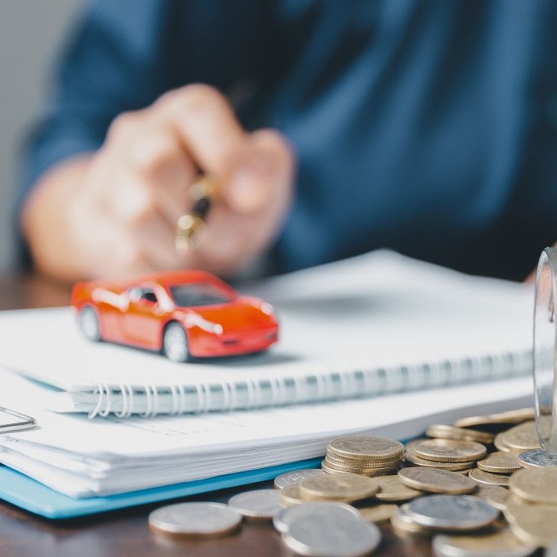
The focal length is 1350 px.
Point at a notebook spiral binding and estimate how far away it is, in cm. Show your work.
Pixel: (302, 387)
Opposite edges: (88, 413), (531, 366)
Size in pixels = √((531 - 88)² + (413 - 366)²) = 445 px
Physical size ≈ 11.7 cm
Depth = focal length · physical size / size in pixels = 1350 · 11.7 / 445 = 35.5 cm
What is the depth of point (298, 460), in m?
0.325
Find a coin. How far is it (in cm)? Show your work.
Pixel: (480, 545)
Opposite edges: (433, 544), (534, 548)
Size in pixels = √((534 - 433)² + (548 - 544)²) = 101 px
Physical size ≈ 2.1 cm
Depth = focal length · physical size / size in pixels = 1350 · 2.1 / 101 = 28.1 cm
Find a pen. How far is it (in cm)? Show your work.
Pixel: (195, 214)
Opposite edges: (180, 253), (208, 175)
Size in pixels = √((208 - 180)² + (253 - 175)²) = 83 px
Physical size ≈ 3.0 cm
Depth = focal length · physical size / size in pixels = 1350 · 3.0 / 83 = 48.8 cm
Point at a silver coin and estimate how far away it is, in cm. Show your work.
Pixel: (195, 518)
Opposite edges: (148, 518), (242, 518)
Size in pixels = 242 - 148 = 94 px
Physical size ≈ 2.0 cm
Depth = focal length · physical size / size in pixels = 1350 · 2.0 / 94 = 28.7 cm
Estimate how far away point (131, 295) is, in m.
0.395
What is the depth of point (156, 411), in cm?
33.3
